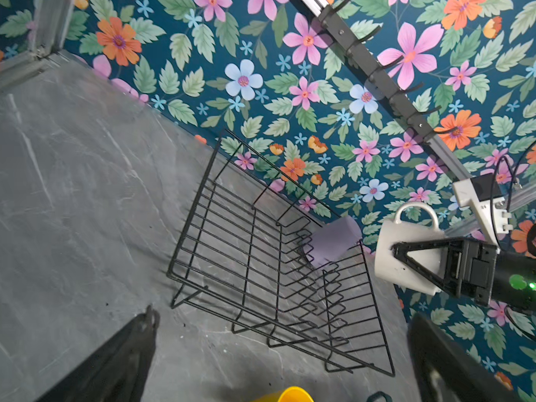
> How far are you from the white mug at pixel (403, 227)? Measure from the fingertips.
It measures 298 mm.
